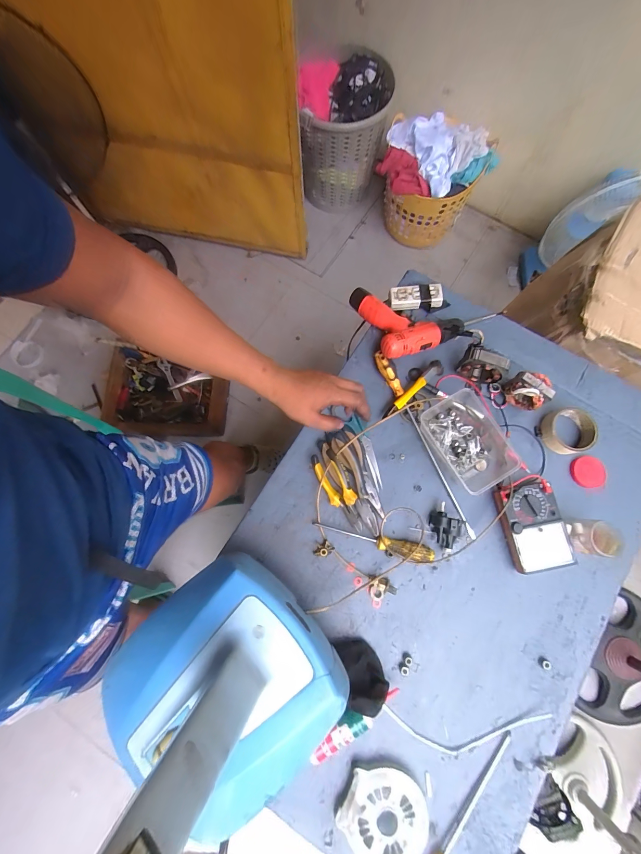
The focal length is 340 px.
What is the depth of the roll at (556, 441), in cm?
64.8
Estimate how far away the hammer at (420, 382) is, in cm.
66.3
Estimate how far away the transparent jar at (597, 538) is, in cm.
58.8
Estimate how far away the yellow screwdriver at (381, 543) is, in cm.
60.5
